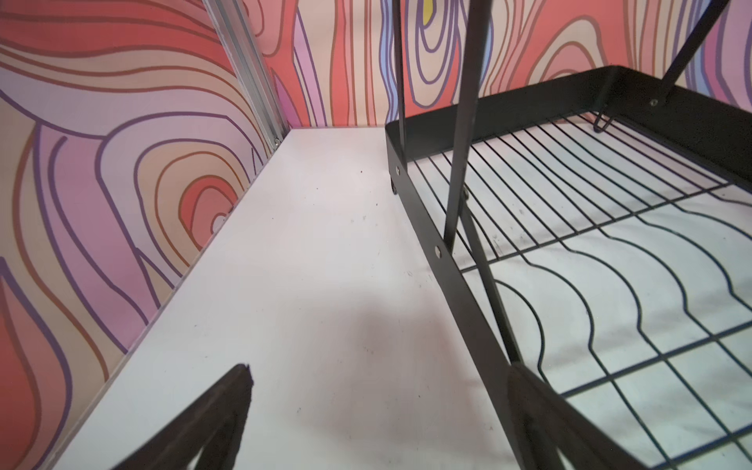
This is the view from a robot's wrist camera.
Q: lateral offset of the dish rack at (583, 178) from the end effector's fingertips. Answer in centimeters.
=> From here, 19.8 centimeters to the right.
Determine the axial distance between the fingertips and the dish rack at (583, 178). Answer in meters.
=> Roughly 0.181 meters ahead of the tips.
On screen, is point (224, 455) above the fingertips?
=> No.
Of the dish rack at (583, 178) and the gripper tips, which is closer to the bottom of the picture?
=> The gripper tips are closer to the bottom edge than the dish rack at (583, 178).
